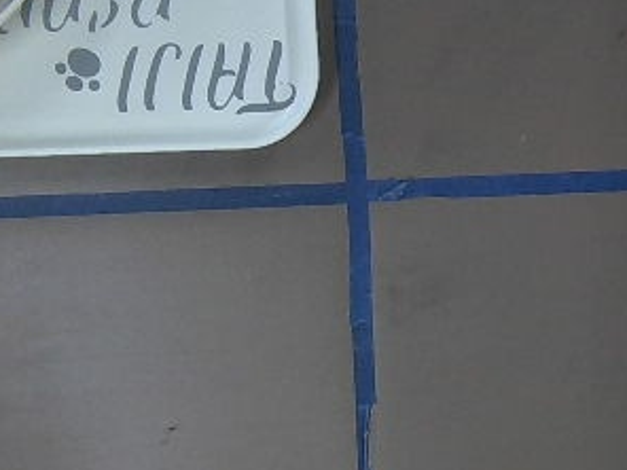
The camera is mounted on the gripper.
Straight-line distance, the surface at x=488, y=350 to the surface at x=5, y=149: 0.241m.
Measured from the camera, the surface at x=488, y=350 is 0.459m away.
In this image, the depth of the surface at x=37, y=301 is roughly 0.481m.
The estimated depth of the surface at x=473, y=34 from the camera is 0.442m.
